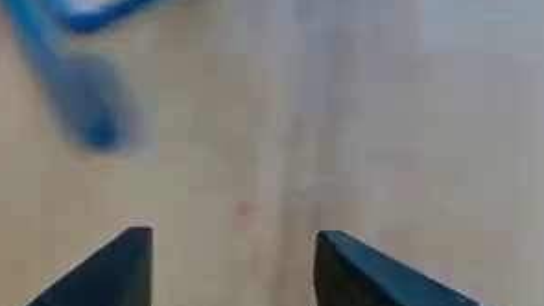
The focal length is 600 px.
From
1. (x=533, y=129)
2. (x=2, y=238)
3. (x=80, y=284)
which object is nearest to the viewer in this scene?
(x=80, y=284)

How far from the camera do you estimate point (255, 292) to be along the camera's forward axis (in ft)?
0.547

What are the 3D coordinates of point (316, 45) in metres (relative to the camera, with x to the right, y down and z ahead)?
(0.013, -0.034, 0.191)

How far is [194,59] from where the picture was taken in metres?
0.187

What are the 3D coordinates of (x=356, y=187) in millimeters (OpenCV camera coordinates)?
(23, 10, 178)

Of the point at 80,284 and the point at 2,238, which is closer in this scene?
the point at 80,284

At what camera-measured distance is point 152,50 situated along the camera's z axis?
0.187 m

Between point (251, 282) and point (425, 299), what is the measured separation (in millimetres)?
93

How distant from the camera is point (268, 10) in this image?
19.4cm

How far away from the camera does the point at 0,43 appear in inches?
7.29

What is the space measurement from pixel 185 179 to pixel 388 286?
101 millimetres

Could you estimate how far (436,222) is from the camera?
0.176 m

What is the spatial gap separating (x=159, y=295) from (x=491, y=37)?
0.414ft

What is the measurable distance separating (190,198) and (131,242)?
77 mm

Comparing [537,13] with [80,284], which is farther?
[537,13]

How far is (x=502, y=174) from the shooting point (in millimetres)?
182

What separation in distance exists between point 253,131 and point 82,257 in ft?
0.206

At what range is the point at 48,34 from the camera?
18.7 centimetres

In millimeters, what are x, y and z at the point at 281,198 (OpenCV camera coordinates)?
(2, 13, 175)

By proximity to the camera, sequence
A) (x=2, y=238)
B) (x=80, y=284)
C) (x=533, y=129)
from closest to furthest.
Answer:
(x=80, y=284)
(x=2, y=238)
(x=533, y=129)

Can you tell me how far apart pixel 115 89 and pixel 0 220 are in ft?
0.175

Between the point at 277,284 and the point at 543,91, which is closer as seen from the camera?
the point at 277,284

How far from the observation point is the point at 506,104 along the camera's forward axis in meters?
0.188
